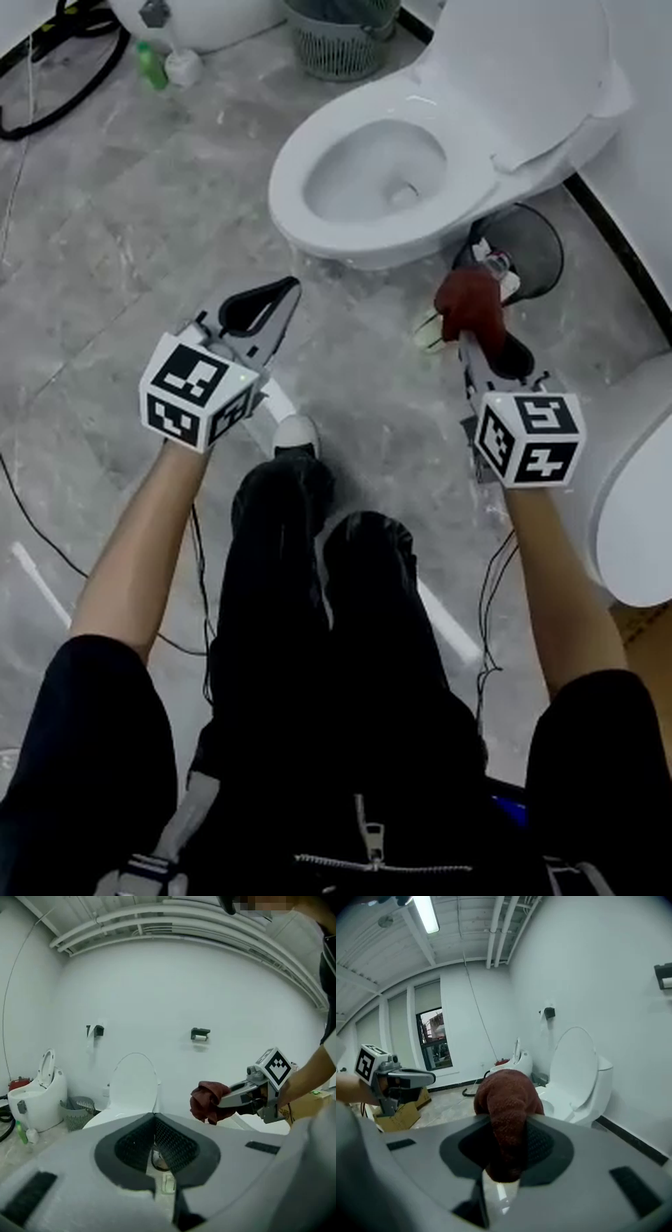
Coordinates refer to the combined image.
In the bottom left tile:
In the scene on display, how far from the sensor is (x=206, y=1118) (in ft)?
0.80

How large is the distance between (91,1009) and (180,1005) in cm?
107.4

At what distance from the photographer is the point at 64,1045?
0.98 m

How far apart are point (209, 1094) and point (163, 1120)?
0.18 metres

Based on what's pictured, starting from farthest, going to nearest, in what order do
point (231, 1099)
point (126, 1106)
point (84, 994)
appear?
1. point (84, 994)
2. point (126, 1106)
3. point (231, 1099)

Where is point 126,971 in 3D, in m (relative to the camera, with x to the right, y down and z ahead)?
(-0.472, -1.156, 0.955)

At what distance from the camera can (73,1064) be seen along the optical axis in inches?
39.58

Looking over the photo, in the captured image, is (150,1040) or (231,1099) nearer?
(231,1099)

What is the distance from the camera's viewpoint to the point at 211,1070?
109.1 cm

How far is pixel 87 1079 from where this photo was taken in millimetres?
1030

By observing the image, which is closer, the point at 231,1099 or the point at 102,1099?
the point at 231,1099

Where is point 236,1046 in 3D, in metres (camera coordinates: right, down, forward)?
(0.774, -0.190, 1.087)

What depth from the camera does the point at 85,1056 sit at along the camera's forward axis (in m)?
1.01

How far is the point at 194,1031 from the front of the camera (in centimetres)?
97.8

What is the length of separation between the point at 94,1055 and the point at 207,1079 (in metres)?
1.30

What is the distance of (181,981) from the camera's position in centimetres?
100.5

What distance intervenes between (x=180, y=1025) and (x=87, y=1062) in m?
1.16

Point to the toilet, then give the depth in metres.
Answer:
[133, 1086], 0.704 metres
